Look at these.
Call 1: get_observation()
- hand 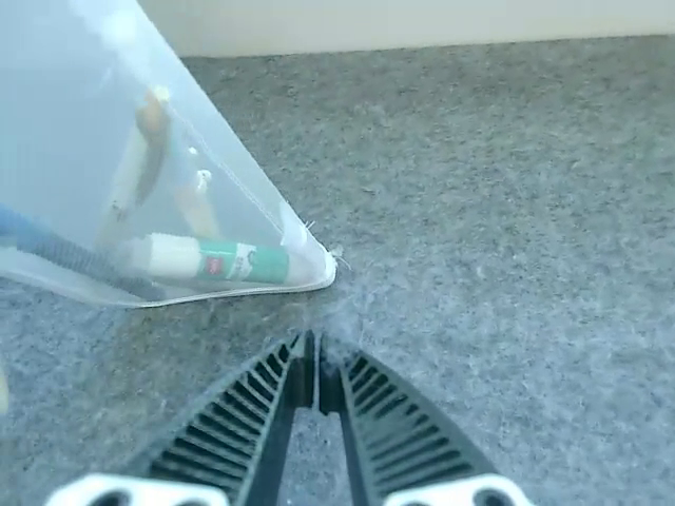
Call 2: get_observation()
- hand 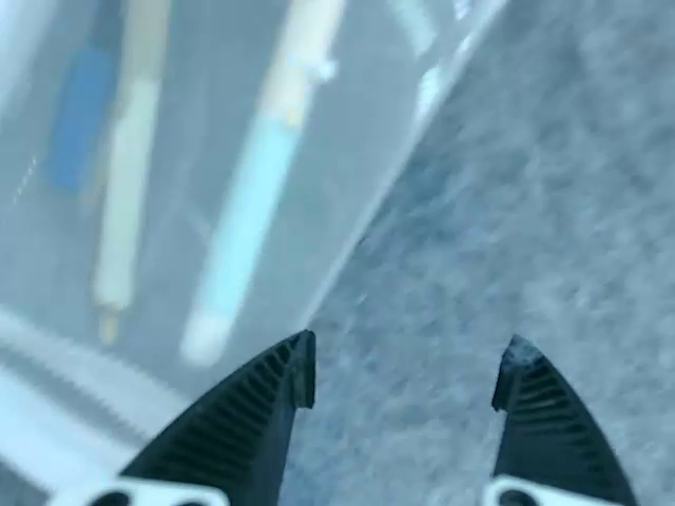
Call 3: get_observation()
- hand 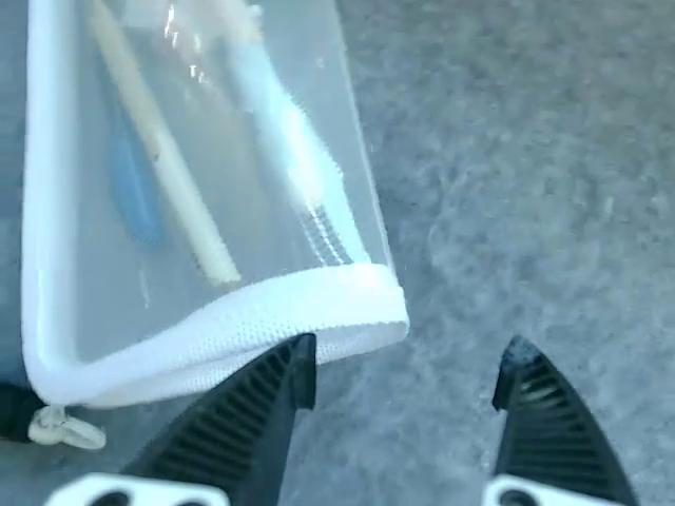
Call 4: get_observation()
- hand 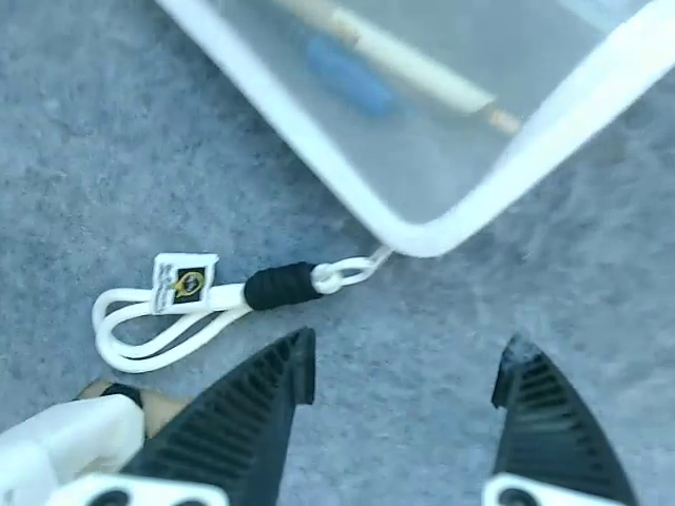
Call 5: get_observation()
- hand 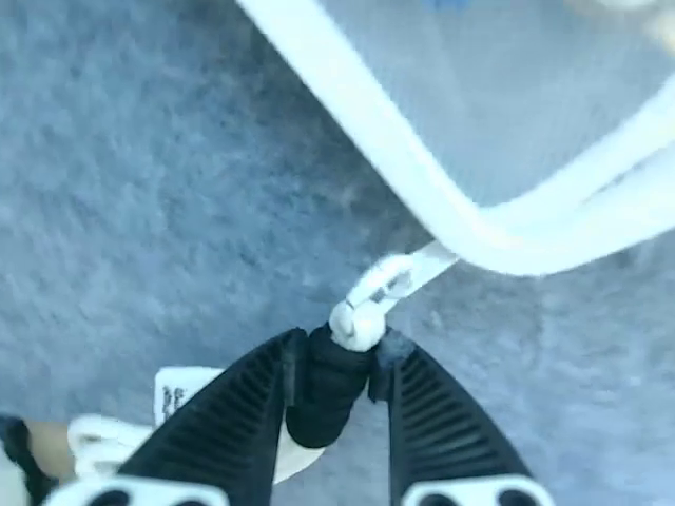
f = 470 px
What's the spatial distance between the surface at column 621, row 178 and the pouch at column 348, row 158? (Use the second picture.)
Looks like 87mm.
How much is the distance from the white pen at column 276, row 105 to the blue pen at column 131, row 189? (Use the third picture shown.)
approx 68mm
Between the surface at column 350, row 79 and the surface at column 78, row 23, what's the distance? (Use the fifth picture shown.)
Approximately 72mm.
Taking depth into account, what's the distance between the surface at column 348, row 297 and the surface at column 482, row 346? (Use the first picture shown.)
Looks like 75mm.
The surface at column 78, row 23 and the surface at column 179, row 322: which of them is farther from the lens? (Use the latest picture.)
It would be the surface at column 179, row 322.
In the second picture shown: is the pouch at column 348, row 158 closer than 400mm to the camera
yes
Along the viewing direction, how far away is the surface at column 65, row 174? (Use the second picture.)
The depth is 149mm.
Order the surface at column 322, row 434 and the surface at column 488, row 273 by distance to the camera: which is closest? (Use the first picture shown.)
The surface at column 322, row 434.
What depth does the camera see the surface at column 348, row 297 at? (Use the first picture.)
It's 262mm away.
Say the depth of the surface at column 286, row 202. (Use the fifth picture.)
I'd estimate 127mm.
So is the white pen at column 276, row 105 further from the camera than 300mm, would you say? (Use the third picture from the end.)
no
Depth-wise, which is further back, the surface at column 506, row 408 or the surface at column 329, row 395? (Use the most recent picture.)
The surface at column 506, row 408, it's more distant.
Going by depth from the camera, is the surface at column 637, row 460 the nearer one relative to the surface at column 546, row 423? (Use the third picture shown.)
no
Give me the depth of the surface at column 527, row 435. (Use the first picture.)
Roughly 201mm.
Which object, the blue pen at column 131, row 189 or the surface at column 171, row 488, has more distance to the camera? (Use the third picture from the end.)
The blue pen at column 131, row 189 is deeper.
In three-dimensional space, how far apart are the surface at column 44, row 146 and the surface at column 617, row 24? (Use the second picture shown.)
About 179mm, straight-line.
